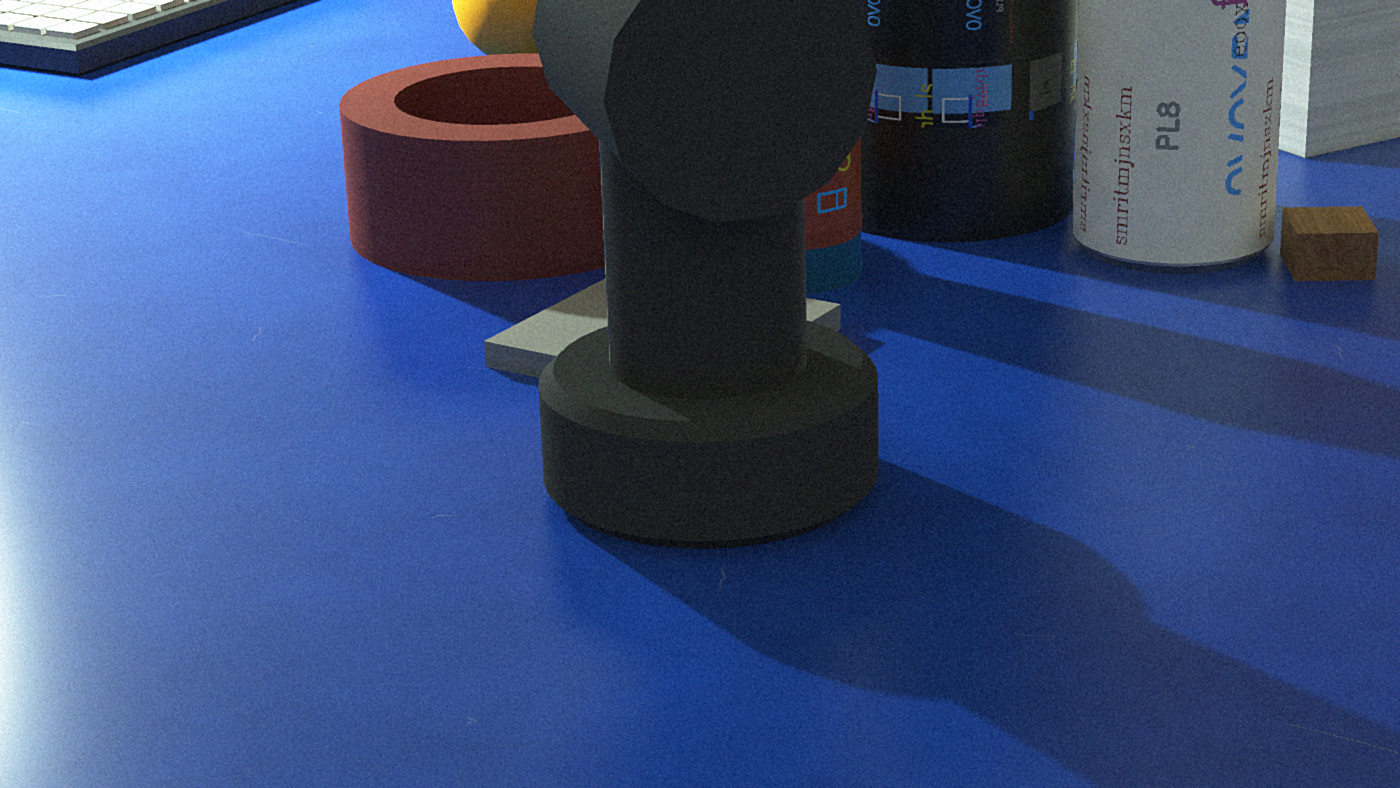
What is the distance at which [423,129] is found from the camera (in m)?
0.858

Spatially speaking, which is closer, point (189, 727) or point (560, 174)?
point (189, 727)

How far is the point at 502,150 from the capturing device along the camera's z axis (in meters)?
0.845

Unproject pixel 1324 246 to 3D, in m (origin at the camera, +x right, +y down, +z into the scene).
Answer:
(0.199, -0.047, 0.834)

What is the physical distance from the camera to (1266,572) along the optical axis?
0.641m

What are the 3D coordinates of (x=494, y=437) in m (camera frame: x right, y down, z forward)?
(-0.058, 0.012, 0.736)

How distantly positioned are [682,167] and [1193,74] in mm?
253

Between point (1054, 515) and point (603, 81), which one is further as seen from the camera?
point (1054, 515)

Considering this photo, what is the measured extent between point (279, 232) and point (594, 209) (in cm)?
12.5

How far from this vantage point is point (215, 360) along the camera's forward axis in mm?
800

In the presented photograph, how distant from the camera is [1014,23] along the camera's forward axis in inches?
33.90

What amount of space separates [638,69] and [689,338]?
3.03 inches

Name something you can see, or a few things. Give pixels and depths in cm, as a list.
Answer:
- block (1329, 243): 83.3 cm

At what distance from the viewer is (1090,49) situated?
838mm

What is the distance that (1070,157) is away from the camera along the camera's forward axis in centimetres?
90.3

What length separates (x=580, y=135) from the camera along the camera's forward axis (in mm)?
851

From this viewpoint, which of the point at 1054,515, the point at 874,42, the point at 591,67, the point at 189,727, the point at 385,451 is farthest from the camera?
the point at 874,42

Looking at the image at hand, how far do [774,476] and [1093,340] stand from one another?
0.576 ft
